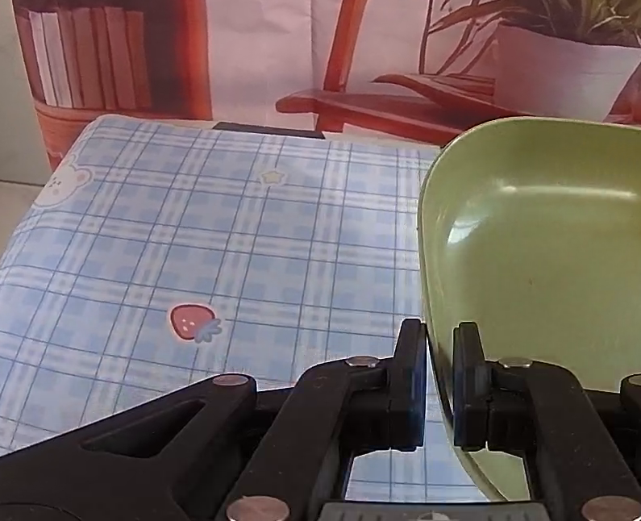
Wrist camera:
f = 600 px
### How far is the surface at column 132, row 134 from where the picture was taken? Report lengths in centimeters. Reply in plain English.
Looking through the camera, the surface at column 132, row 134 is about 46.0 centimeters away.

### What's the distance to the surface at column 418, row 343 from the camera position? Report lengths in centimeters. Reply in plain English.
The distance between the lens and the surface at column 418, row 343 is 12.3 centimeters.

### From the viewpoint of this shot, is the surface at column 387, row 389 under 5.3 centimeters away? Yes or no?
No

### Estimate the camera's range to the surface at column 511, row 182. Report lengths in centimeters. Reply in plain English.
From the viewpoint of this photo, the surface at column 511, row 182 is 20.7 centimeters away.

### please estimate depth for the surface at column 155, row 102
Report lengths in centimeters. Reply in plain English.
The surface at column 155, row 102 is at a depth of 54.9 centimeters.

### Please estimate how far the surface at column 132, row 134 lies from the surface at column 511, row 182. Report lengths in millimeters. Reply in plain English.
Measured in 3D, the distance from the surface at column 132, row 134 to the surface at column 511, row 182 is 343 millimeters.

